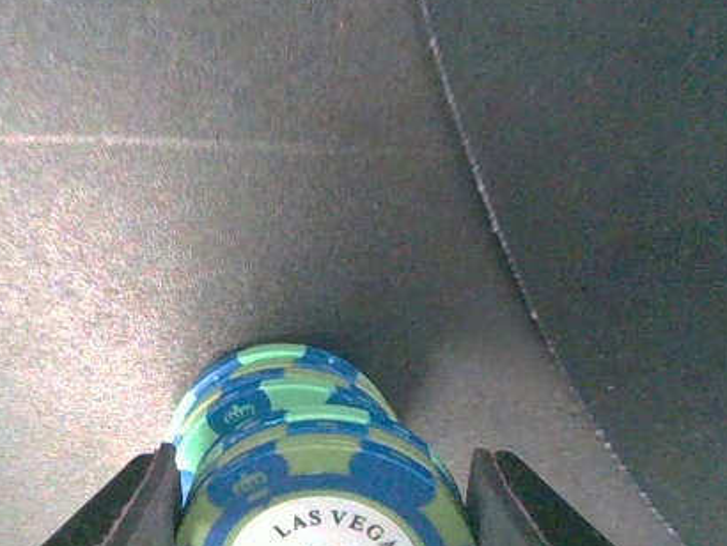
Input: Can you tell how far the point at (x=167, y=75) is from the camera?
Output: Estimated at 4.1 inches.
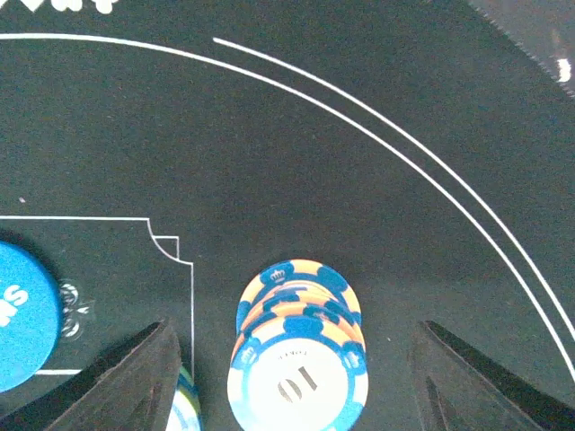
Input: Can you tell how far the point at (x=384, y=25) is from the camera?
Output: Estimated at 4.4 inches.
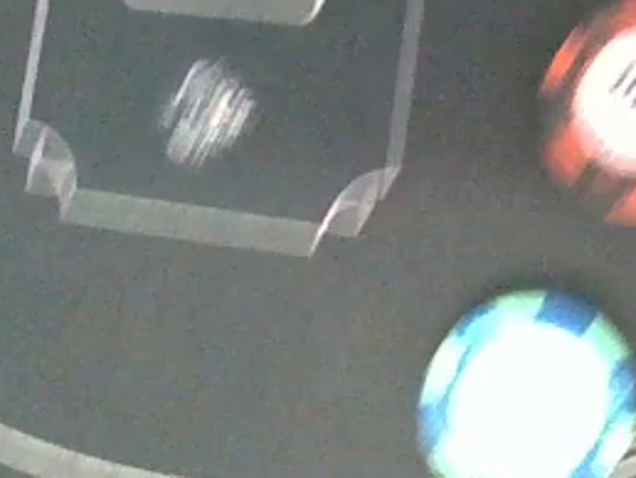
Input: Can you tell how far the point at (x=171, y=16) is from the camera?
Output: Estimated at 8.5 inches.
